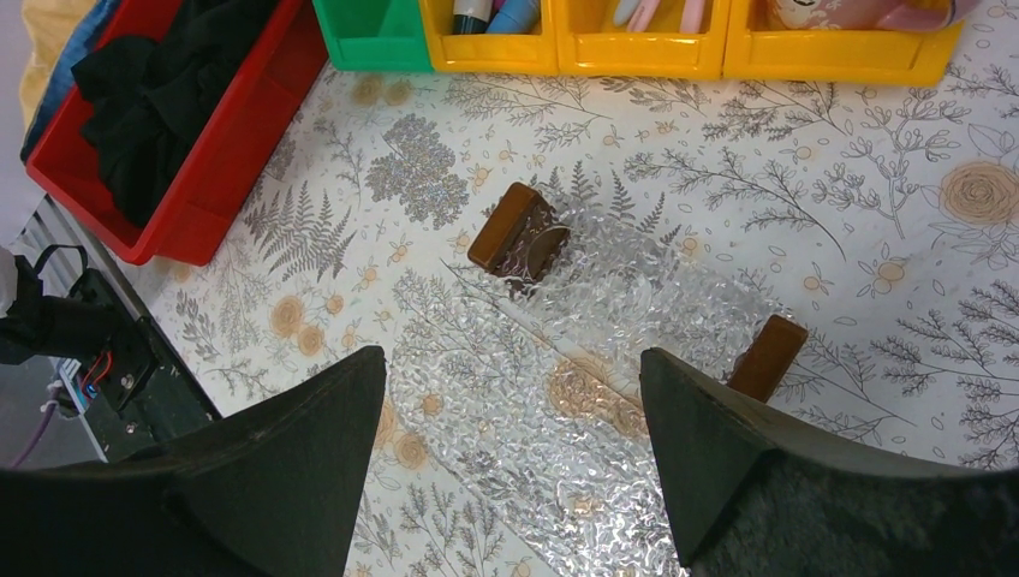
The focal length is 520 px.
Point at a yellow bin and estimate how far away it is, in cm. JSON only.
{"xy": [603, 51], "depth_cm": 38.0}
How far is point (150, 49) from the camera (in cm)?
59.8
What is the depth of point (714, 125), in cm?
37.5
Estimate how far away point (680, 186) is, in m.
0.374
